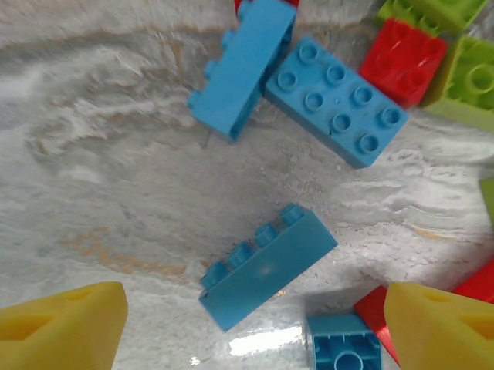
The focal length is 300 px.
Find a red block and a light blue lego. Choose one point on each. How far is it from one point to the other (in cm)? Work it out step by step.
Red block: at (402, 62), depth ~ 14.2 cm
Light blue lego: at (318, 92), depth ~ 14.0 cm
Gap across the image ~ 4.4 cm
Depth gap = 14.2 - 14.0 = 0.2 cm
Straight-line distance = sqrt(gap across the image**2 + depth gap**2) = sqrt(4.4**2 + 0.2**2) = 4.4 cm
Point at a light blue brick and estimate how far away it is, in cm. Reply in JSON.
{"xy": [342, 343], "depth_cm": 14.2}
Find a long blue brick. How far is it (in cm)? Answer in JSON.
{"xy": [224, 107], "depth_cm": 13.3}
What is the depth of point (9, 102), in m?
0.168
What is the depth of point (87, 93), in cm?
16.7
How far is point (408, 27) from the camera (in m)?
0.141
